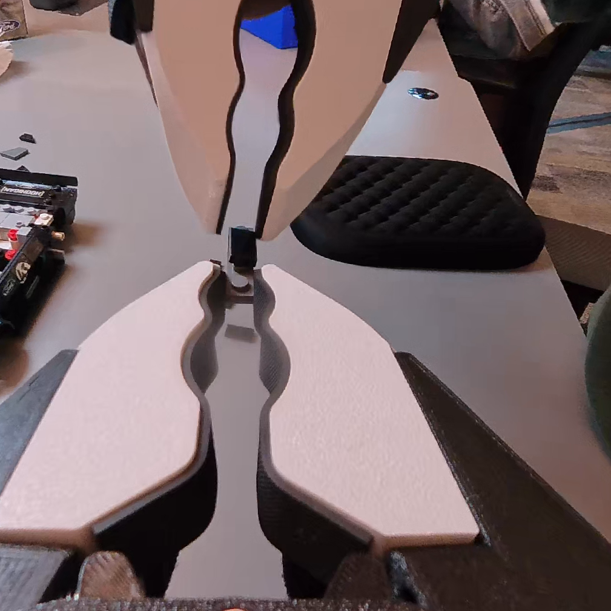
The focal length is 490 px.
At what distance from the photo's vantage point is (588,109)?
2722mm

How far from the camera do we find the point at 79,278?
0.944 feet

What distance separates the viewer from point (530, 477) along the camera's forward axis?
0.250 feet

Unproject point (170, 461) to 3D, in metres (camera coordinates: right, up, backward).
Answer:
(-0.021, -0.023, -0.070)

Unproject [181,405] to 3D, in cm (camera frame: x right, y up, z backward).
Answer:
(-2.2, -1.7, -8.0)

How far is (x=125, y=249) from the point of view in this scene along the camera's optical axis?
1.032 ft

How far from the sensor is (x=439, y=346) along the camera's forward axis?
0.296m

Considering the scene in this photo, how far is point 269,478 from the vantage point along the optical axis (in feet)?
0.231

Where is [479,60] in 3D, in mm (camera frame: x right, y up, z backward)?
(287, 421, -892)

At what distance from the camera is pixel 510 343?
0.308 meters

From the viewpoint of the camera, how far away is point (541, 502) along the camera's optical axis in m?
0.073

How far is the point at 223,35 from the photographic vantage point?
12.5 cm
